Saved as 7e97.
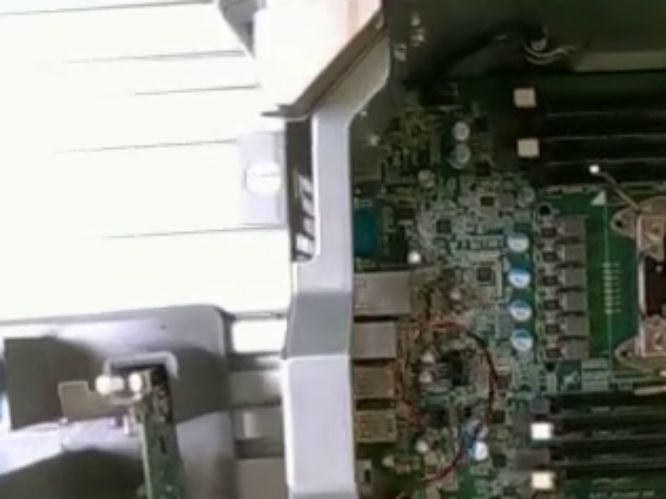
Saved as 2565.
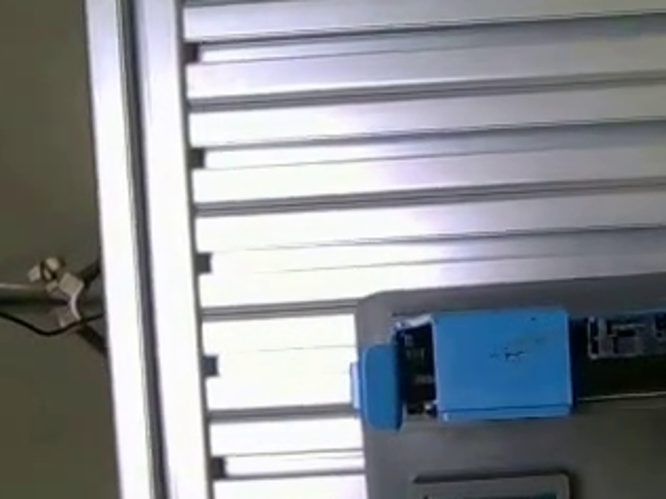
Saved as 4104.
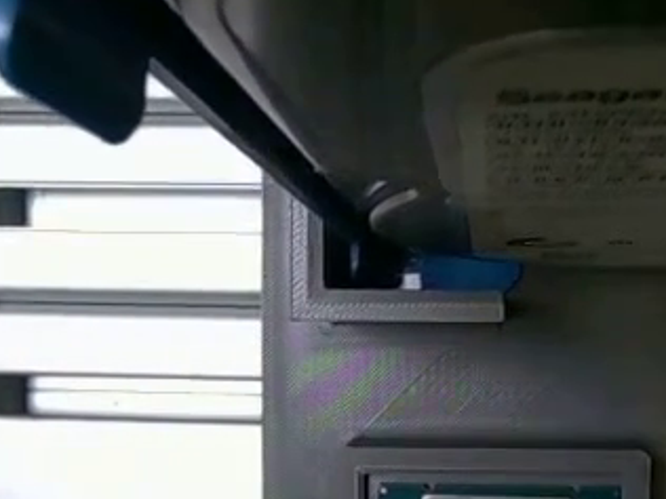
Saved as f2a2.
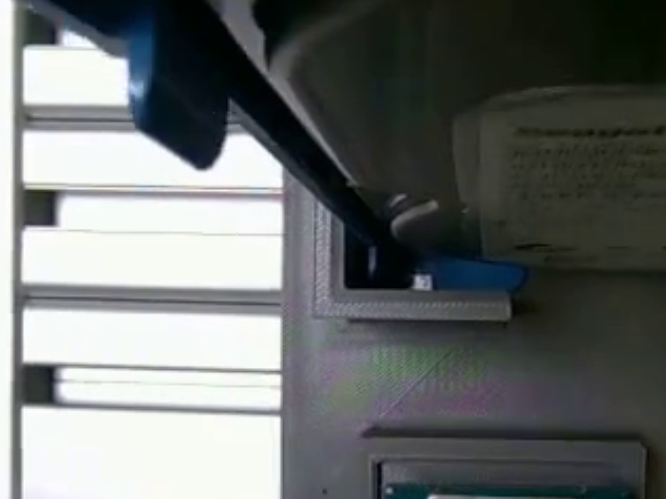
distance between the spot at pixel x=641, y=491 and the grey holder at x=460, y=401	4 centimetres
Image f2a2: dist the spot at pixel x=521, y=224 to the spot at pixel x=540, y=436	8 centimetres
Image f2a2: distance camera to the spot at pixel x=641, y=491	15 centimetres
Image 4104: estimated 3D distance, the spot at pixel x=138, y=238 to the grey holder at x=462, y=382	7 centimetres
